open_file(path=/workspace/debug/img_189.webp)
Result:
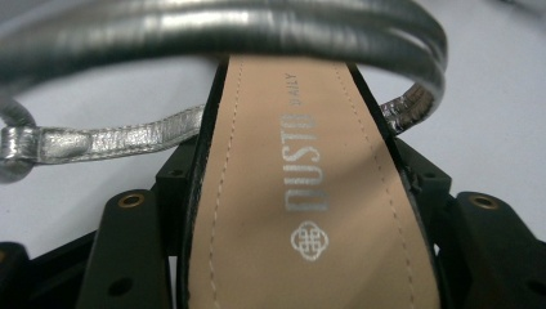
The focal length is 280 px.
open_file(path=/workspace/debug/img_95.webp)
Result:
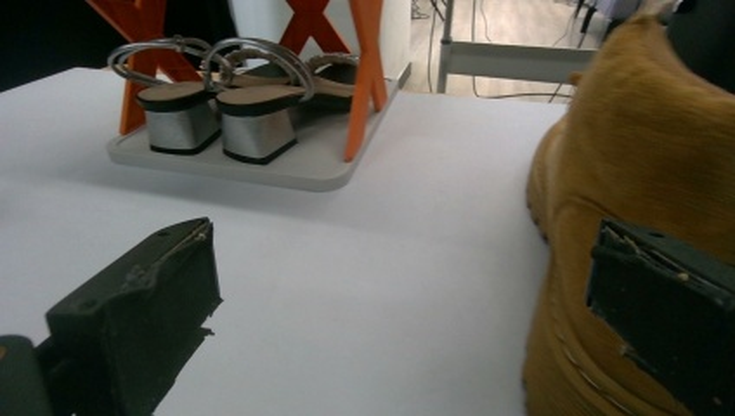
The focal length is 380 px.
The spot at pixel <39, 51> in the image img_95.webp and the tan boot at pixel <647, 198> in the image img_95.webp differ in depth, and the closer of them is the tan boot at pixel <647, 198> in the image img_95.webp.
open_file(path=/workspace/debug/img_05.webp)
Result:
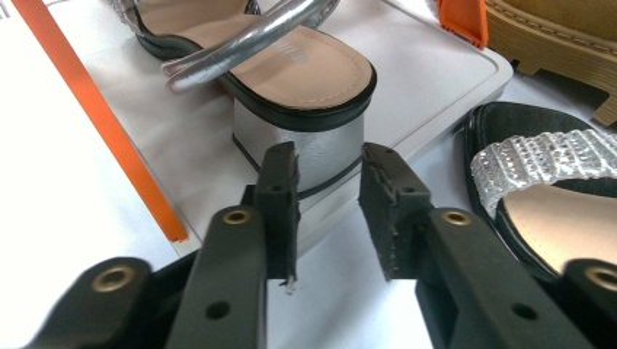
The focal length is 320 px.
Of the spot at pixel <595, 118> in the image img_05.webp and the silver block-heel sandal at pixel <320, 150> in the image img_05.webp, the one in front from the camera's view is the silver block-heel sandal at pixel <320, 150> in the image img_05.webp.
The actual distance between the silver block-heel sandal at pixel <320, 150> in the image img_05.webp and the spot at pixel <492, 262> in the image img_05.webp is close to 73 millimeters.
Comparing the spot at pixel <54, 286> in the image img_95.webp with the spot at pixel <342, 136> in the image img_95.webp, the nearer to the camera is the spot at pixel <54, 286> in the image img_95.webp.
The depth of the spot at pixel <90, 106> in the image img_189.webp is 121 millimeters.
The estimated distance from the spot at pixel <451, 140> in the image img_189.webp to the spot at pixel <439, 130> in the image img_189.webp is 7 millimeters.
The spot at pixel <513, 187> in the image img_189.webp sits 131 millimeters from the camera.
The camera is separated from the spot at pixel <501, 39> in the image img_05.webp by 224 millimeters.
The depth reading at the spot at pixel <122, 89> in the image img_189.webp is 127 millimeters.
